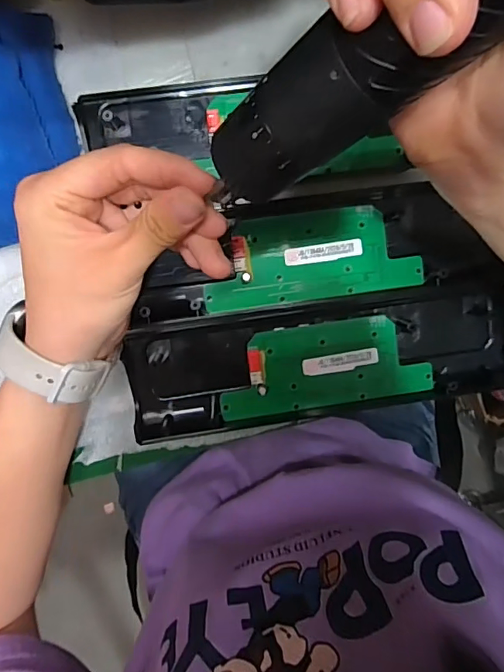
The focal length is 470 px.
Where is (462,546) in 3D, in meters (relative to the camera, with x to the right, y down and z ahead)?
(0.116, 0.115, 0.261)

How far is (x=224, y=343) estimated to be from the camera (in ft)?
0.99

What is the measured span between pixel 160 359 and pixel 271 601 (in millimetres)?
154

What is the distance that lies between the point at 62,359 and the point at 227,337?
0.11 meters

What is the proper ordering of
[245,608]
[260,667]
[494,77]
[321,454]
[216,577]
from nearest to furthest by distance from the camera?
[494,77], [260,667], [245,608], [216,577], [321,454]

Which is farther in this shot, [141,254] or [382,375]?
[382,375]

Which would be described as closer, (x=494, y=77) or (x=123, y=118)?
(x=494, y=77)

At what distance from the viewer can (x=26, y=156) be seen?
282 mm

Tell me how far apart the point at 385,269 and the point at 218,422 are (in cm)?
14.5

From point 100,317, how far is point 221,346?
0.334 feet

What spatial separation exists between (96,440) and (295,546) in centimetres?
14.5

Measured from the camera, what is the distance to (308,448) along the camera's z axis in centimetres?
43.5

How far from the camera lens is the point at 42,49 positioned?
271mm

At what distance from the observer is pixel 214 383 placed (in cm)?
30.5

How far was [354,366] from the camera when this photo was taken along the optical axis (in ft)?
0.99

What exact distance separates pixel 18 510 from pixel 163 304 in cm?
14.6

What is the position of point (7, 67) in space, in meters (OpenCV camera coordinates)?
(-0.143, -0.157, 0.270)

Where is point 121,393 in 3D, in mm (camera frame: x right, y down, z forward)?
(-83, 37, 303)

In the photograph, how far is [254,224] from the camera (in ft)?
0.94

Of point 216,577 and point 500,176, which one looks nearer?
point 500,176

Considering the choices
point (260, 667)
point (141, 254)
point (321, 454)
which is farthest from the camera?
point (321, 454)

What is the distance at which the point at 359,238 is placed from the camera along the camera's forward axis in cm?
29.4

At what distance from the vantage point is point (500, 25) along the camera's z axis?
0.11m
